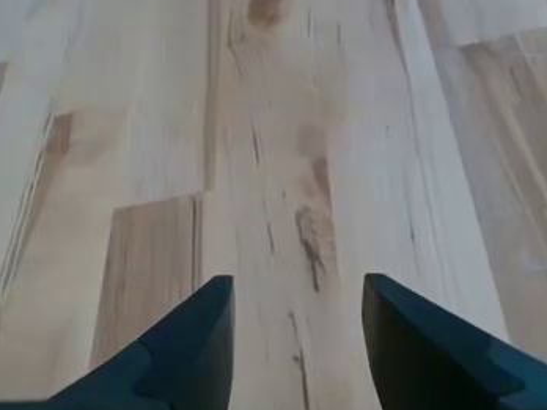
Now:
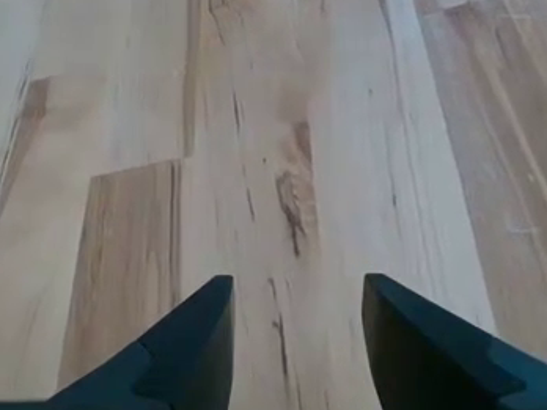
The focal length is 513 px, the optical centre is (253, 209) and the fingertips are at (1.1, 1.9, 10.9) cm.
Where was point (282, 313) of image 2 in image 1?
[302, 347]
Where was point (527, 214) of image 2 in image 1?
[544, 251]
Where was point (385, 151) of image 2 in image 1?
[403, 187]
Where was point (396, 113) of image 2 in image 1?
[413, 150]
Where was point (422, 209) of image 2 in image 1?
[439, 245]
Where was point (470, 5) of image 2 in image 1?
[484, 43]
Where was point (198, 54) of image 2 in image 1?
[218, 89]
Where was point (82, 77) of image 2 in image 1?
[105, 112]
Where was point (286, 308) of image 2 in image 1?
[307, 342]
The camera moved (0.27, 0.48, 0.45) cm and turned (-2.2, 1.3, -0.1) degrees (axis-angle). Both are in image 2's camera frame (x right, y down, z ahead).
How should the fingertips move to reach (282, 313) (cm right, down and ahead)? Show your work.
Same point in image 1: (302, 347)
Lens distortion: small
With the camera's turn undone = (302, 347) rotated by (2.2, -1.3, 0.1) degrees = (290, 326)
Shift in y = 326 - 313 = 13 px
Pixels from centre = 326 - 209 = 117 px
Depth = (focal length * move down - pixels from centre * move ahead) / shift = (513 * 0.48 - 117 * 0.45) / 13 = (246.24 - 52.65) / 13 = 193.59 / 13 = 14.9 cm
Right of the camera = (x - centre x) * depth / focal length = (282 - 253) * 14.9 / 513 = 0.8 cm
Down from the camera = (y - centre y) * depth / focal length = (313 - 209) * 14.9 / 513 = 3.0 cm
Offset = (right, down, depth) - fingertips = (0.8, 3.0, 14.9) - (1.1, 1.9, 10.9) = (-0.3, 1.1, 4.0) cm
Would closing now pinch that exact spot? no
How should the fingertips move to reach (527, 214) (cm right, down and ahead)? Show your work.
Same point in image 1: (544, 251)
Lens distortion: small
With the camera's turn undone = (544, 251) rotated by (2.2, -1.3, 0.1) degrees = (528, 231)
Shift in y = 231 - 214 = 17 px
Pixels from centre = 231 - 209 = 22 px
Depth = (focal length * move down - pixels from centre * move ahead) / shift = (513 * 0.48 - 22 * 0.45) / 17 = (246.24 - 9.9) / 17 = 236.34 / 17 = 13.9 cm
Right of the camera = (x - centre x) * depth / focal length = (527 - 253) * 13.9 / 513 = 7.4 cm
Down from the camera = (y - centre y) * depth / focal length = (214 - 209) * 13.9 / 513 = 0.1 cm
Offset = (right, down, depth) - fingertips = (7.4, 0.1, 13.9) - (1.1, 1.9, 10.9) = (6.3, -1.8, 3.0) cm
Would closing now pinch that exact spot? no
